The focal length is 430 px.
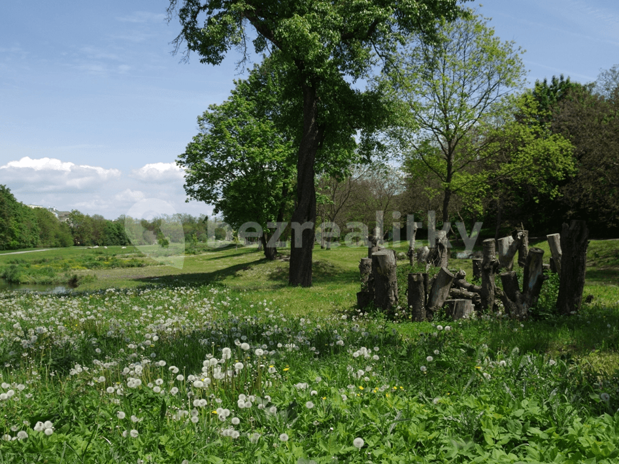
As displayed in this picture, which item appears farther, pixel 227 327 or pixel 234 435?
pixel 227 327

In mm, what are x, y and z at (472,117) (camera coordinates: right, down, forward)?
(9754, -6815, 26080)

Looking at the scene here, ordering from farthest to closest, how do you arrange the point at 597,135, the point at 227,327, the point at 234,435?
the point at 597,135 > the point at 227,327 > the point at 234,435

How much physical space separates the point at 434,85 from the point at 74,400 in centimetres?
2581

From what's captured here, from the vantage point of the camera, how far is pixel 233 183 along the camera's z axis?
2687 centimetres

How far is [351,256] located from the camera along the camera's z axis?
3617 centimetres

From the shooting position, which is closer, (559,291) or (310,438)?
(310,438)

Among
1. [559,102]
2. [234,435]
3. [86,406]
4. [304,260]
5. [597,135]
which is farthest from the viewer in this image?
[559,102]

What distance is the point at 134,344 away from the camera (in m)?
5.45

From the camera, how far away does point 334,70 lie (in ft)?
55.3

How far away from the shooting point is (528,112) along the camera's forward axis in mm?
29165

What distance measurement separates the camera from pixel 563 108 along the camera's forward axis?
38908 millimetres

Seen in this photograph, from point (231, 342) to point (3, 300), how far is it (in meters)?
9.82

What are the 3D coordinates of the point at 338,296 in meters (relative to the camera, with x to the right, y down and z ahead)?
(0.87, 1.96, 13.19)

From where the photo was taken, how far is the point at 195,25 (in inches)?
698

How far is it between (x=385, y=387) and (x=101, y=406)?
255cm

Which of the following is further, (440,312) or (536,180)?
(536,180)

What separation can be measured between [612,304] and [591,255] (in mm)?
19177

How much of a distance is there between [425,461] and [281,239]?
35.6 meters

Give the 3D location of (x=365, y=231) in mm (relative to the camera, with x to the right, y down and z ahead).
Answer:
(6767, -35, 53127)

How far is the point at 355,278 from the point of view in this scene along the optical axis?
71.6 feet

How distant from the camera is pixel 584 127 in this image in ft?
94.6

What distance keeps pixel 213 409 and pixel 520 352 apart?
4.00 metres
